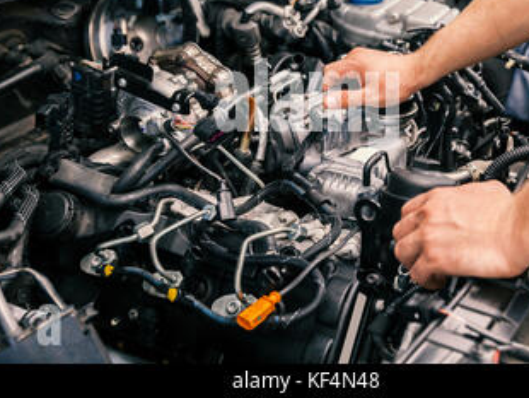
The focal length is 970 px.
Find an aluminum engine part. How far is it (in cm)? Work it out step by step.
Position in the image: (388, 19)
Edges: (335, 24), (456, 11)
Apparent span = √((456 - 335)² + (24 - 11)²) = 122 px
True span ≈ 15.7 cm
Distance from the camera = focal length · true span / apparent span = 970 · 15.7 / 122 = 124.8 cm
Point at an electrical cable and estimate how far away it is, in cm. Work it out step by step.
Position in the image: (316, 263)
Edges: (280, 294), (357, 231)
Apparent span = √((357 - 280)² + (294 - 231)²) = 99 px
True span ≈ 8.9 cm
Distance from the camera = focal length · true span / apparent span = 970 · 8.9 / 99 = 87.2 cm
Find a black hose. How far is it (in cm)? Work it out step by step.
Position in the image: (132, 195)
Edges: (50, 181), (212, 202)
Apparent span = √((212 - 50)² + (202 - 181)²) = 163 px
True span ≈ 16.3 cm
Distance from the camera = focal length · true span / apparent span = 970 · 16.3 / 163 = 97.0 cm
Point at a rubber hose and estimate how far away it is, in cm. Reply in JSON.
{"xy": [516, 158], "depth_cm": 91.8}
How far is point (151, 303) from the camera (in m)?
0.946
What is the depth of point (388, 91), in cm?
105.1
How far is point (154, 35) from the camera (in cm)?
121.2
